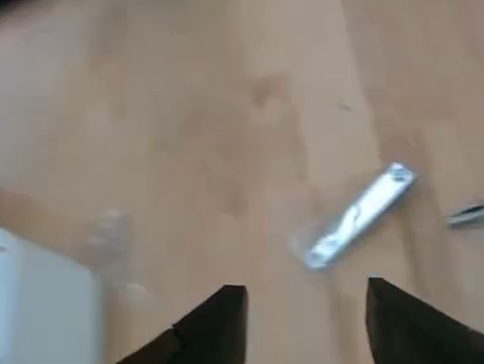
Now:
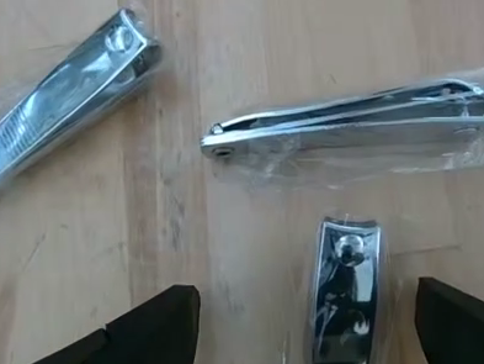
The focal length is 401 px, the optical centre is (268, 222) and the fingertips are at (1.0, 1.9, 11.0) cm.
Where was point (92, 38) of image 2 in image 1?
[380, 177]
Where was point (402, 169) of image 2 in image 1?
out of view
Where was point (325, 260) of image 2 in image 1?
out of view
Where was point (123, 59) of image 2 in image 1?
[398, 184]
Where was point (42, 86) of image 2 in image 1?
[355, 203]
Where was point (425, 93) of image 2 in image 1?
out of view
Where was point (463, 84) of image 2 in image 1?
out of view
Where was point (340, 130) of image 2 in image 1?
out of view
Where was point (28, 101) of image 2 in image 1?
[350, 210]
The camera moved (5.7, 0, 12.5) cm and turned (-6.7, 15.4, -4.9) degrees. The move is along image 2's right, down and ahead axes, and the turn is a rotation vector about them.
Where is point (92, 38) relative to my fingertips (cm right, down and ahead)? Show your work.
Match in image 1: (380, 177)
Lens distortion: small
With the camera's turn undone = (380, 177) rotated by (6.7, -15.4, 4.9) degrees = (276, 136)
Parallax in x = 276 - 92 = 184 px
Pixels from centre = 276 - 268 = 8 px
Depth = (focal length * move right - pixels from centre * move ahead) / parallax = (401 * 5.7 - 8 * 12.5) / 184 = (2285.7 - 100) / 184 = 2185.7 / 184 = 11.9 cm
Right of the camera = (x - centre x) * depth / focal length = (92 - 268) * 11.9 / 401 = -5.2 cm
Down from the camera = (y - centre y) * depth / focal length = (38 - 222) * 11.9 / 401 = -5.5 cm
From the fingertips = (right, down, depth) - fingertips = (-5.2, -5.5, 11.9) - (1.0, 1.9, 11.0) = (-6.2, -7.4, 0.9) cm
Between the fingers? no
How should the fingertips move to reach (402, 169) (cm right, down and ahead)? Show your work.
Match in image 1: out of view, so can't triangulate
Depth by eye ≈ 11.5 cm
Right of the camera = (x - centre x) * depth / focal length = (402 - 268) * 11.5 / 401 = 3.8 cm
Down from the camera = (y - centre y) * depth / focal length = (169 - 222) * 11.5 / 401 = -1.5 cm
From the fingertips = (right, down, depth) - fingertips = (3.8, -1.5, 11.5) - (1.0, 1.9, 11.0) = (2.8, -3.4, 0.5) cm
Between the fingers? no
